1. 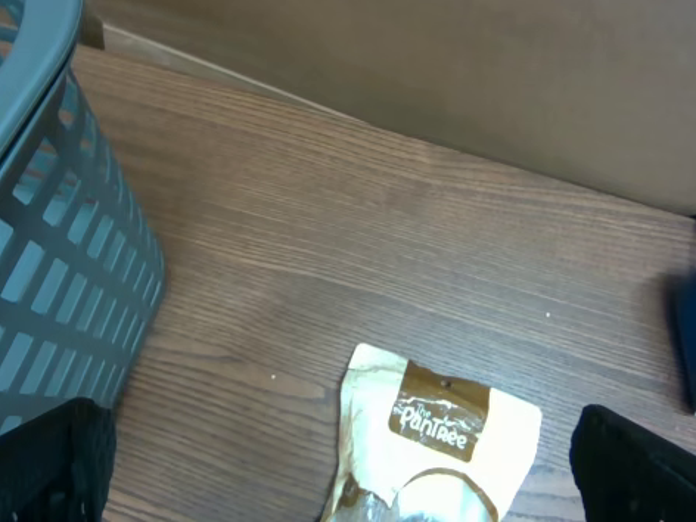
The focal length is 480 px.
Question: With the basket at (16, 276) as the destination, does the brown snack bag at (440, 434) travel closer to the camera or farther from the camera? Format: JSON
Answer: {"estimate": "closer"}

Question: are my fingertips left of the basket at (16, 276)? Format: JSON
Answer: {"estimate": false}

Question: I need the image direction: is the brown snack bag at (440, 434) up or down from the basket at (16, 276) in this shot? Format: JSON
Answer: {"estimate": "down"}

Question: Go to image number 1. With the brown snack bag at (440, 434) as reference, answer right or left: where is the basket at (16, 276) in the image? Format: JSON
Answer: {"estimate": "left"}

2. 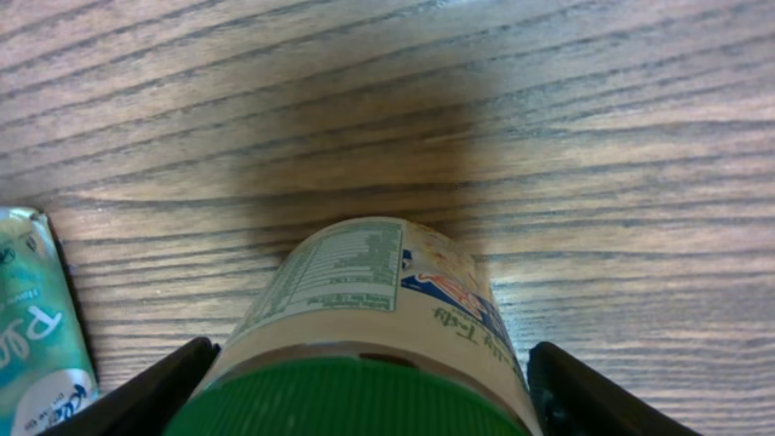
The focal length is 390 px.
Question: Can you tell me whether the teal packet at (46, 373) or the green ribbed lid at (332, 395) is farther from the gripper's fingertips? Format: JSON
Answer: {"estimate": "teal packet"}

